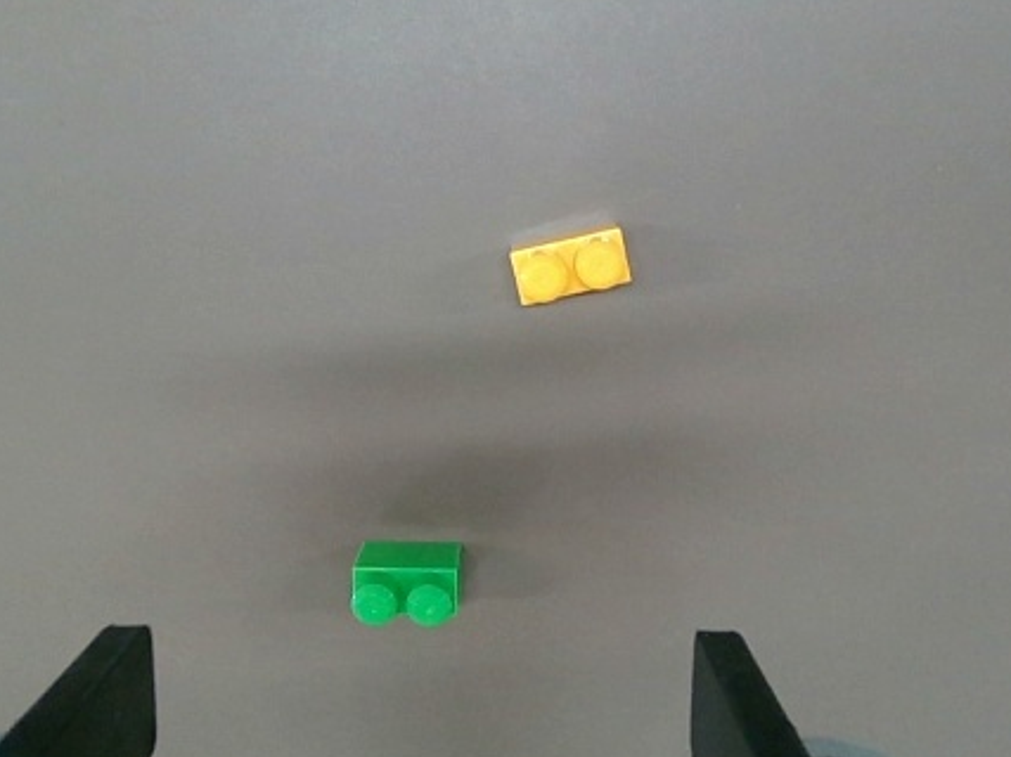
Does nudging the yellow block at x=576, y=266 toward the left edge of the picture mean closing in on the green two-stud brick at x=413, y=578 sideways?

Yes.

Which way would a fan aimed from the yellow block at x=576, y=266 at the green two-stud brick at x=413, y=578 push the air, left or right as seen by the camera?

Left.

